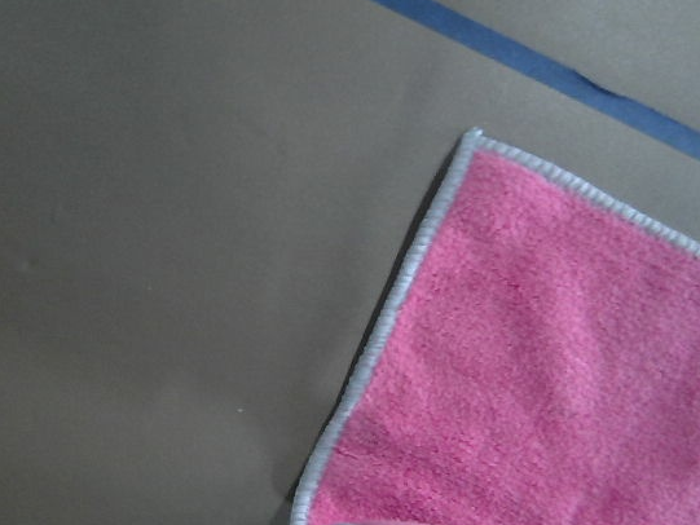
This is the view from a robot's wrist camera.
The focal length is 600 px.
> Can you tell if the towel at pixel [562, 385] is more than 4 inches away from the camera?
yep
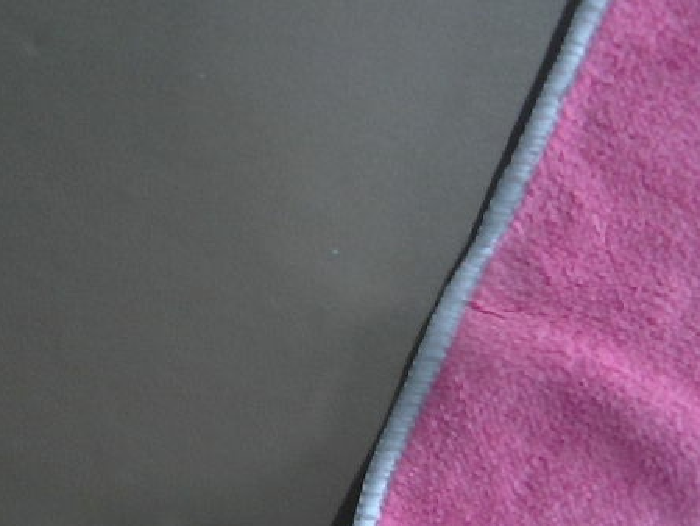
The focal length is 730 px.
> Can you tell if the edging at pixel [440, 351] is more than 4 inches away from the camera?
yep
